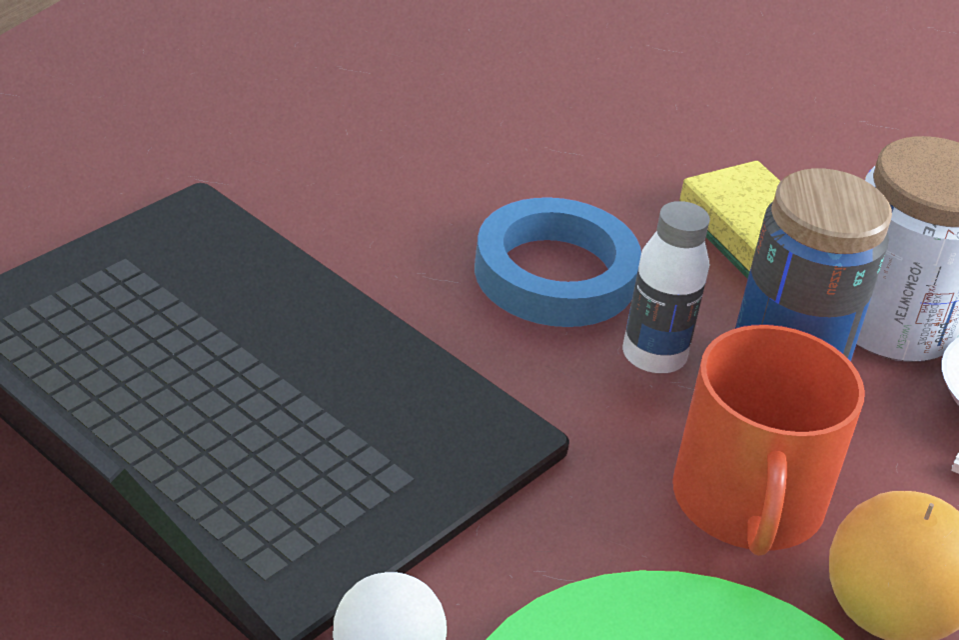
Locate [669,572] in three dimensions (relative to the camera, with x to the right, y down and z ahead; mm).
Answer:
(103, 137, 874)

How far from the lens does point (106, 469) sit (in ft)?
2.103

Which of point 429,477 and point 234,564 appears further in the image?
point 429,477

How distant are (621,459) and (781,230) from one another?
16.4 centimetres

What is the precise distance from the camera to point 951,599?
0.826 metres

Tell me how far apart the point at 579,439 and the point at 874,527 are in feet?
0.649

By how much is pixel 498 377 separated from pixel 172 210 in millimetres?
257

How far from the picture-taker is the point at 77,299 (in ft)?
3.293

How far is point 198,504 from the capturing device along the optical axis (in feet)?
2.894

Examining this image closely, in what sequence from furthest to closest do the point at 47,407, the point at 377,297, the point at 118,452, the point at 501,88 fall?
the point at 501,88
the point at 377,297
the point at 118,452
the point at 47,407

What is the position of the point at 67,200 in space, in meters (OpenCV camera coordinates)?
(-0.281, -0.082, 1.102)

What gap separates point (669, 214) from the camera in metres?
0.970

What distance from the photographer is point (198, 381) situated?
95.7 cm

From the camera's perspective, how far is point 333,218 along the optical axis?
111.5cm

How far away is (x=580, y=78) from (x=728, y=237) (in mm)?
240

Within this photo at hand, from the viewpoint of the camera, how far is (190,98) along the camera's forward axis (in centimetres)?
121.3

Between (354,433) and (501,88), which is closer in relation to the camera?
(354,433)

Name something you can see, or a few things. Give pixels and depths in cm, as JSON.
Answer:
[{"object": "bottle", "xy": [668, 290], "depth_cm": 98.1}]
